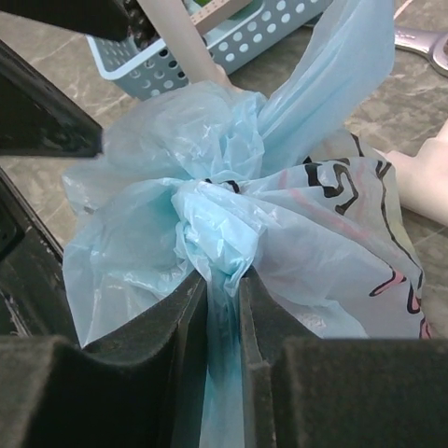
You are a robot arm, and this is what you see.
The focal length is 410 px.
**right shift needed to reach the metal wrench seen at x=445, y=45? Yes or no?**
Yes.

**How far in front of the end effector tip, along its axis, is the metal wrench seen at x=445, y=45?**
9.3 inches.

